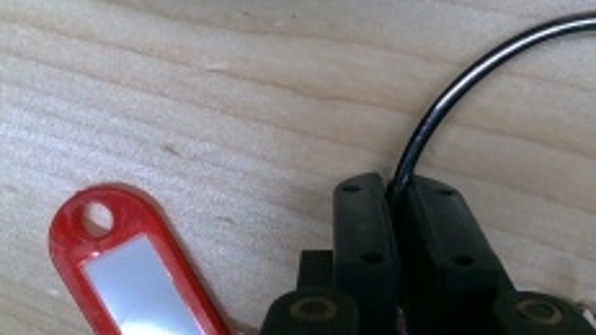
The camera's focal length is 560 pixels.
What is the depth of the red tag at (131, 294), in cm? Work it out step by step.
Real size ≈ 2.3 cm
Edges: (89, 320), (188, 260)
Size in pixels = sqrt((188 - 89)^2 + (320 - 260)^2) = 116 px
Depth = focal length * real size / size in pixels = 560 * 2.3 / 116 = 11.1 cm
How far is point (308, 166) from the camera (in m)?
0.105
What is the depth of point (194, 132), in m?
0.103
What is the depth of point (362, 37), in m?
0.099
